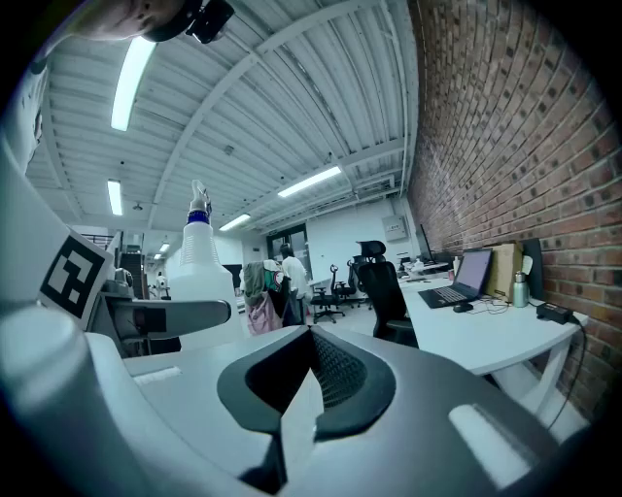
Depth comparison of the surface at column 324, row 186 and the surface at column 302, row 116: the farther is the surface at column 324, row 186.
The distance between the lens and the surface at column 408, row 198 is 2.70 metres.
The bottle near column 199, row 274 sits 0.14 metres from the camera.
